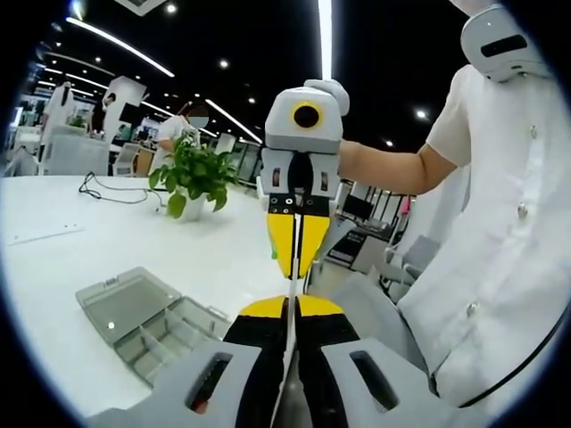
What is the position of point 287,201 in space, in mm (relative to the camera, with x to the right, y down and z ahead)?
(-2, -9, 152)

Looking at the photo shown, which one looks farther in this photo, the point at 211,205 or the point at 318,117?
the point at 211,205

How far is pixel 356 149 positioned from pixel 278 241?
22.5 centimetres

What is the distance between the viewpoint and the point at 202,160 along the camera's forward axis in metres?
0.603

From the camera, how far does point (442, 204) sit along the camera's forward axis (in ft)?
5.804

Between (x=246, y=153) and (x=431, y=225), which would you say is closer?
(x=431, y=225)

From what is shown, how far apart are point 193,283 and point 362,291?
0.338 meters

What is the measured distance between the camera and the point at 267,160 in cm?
18.2

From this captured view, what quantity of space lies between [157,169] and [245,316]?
2.252 ft

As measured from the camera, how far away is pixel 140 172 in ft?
10.466

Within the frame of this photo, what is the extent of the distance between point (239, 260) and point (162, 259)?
229 millimetres

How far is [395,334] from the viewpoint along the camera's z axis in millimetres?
177

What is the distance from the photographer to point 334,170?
0.177 m

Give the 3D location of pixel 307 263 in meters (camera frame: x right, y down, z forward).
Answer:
(0.012, 0.034, 0.124)

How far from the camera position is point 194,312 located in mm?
236

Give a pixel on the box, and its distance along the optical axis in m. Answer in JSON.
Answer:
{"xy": [147, 312], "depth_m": 0.188}

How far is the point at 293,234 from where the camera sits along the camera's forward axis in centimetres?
13.5

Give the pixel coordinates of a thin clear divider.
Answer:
(292, 289)

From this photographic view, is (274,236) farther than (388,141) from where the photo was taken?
No
